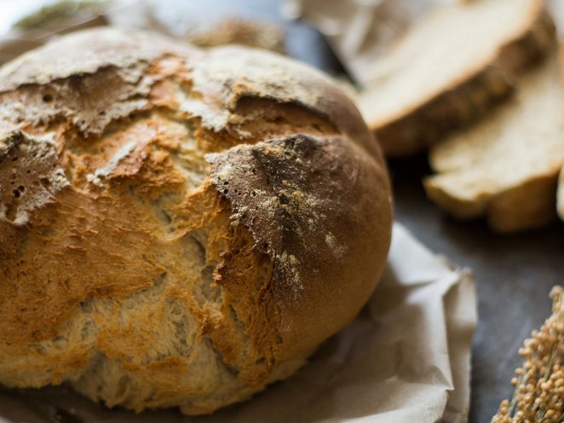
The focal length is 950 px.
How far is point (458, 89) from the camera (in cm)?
47.7
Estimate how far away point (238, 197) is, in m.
0.343
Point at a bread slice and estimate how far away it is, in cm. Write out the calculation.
Location: (506, 158)
Edges: (465, 217), (557, 57)
Size in pixels = sqrt((557 - 465)**2 + (217 - 57)**2) = 185 px
True size ~ 9.0 cm
Depth = focal length * true size / size in pixels = 950 * 9.0 / 185 = 46.2 cm
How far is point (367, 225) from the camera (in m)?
0.363
